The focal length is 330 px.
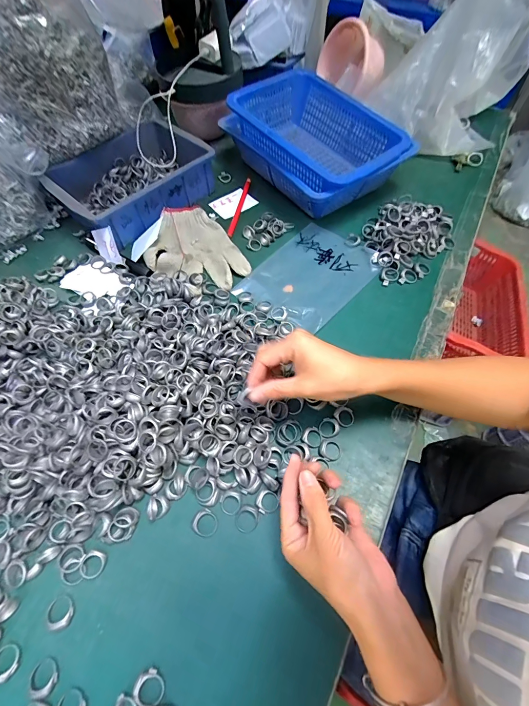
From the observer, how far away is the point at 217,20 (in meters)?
0.57

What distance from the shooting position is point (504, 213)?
1.76 m

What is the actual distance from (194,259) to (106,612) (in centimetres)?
43.7

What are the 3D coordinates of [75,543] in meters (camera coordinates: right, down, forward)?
(-0.183, 0.183, 0.318)

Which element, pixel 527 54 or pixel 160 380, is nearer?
pixel 160 380

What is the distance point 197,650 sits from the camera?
284mm

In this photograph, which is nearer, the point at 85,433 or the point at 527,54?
the point at 85,433

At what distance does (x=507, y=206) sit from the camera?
5.697 ft

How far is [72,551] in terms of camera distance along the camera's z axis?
31.6 centimetres

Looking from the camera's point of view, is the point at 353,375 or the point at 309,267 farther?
the point at 309,267

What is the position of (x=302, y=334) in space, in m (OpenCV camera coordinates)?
(0.034, -0.017, 0.301)

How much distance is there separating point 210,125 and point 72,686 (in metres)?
0.84

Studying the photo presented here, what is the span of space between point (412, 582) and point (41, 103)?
830 millimetres

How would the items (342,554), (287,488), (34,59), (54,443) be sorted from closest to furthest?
(342,554)
(287,488)
(54,443)
(34,59)

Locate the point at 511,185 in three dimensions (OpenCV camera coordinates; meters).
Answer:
(1.303, -0.884, 1.740)

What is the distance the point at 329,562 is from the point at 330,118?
27.94 inches

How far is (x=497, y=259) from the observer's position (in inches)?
42.36

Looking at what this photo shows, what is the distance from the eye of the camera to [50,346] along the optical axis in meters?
0.43

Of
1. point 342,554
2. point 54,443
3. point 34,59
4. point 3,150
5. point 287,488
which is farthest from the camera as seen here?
point 3,150

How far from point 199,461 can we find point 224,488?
42 millimetres

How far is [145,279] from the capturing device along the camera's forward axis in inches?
19.17

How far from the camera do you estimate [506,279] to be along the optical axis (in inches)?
41.31

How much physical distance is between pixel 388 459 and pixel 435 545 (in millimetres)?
123
